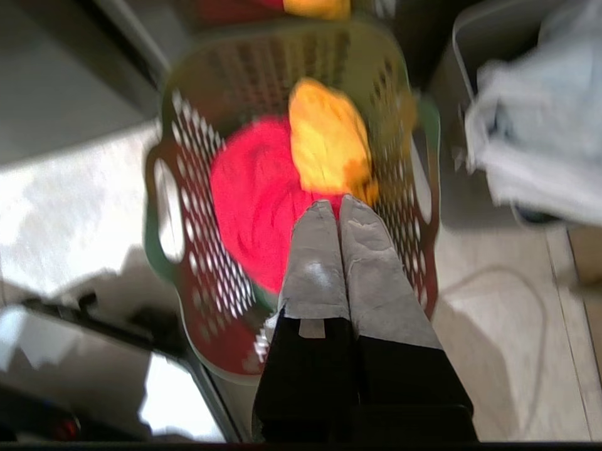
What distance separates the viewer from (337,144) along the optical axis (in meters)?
0.590

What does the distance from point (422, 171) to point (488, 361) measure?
0.474m

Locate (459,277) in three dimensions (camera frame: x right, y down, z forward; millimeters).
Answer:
(290, 95, 739)

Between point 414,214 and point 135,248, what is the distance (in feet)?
1.740

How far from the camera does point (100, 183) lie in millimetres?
765

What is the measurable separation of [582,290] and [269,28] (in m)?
0.639

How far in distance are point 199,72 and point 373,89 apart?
8.48 inches

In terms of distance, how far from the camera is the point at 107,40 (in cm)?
50.1

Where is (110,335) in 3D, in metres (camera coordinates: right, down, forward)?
(-0.245, 0.141, 0.522)

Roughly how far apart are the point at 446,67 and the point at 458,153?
0.104 metres

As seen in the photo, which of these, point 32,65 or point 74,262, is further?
point 74,262

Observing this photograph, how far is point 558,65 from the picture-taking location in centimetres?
43.2

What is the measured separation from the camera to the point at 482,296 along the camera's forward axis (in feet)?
2.400

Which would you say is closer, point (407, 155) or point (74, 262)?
point (407, 155)

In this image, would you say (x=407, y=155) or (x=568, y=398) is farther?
(x=568, y=398)

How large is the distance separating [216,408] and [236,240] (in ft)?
0.725

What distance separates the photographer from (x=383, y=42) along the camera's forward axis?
0.454 metres

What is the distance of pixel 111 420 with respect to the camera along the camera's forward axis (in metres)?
0.505

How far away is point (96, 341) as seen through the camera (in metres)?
0.514

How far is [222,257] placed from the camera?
1.891 ft

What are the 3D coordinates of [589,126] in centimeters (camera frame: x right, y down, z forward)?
(30.3, -10.4, 42.2)
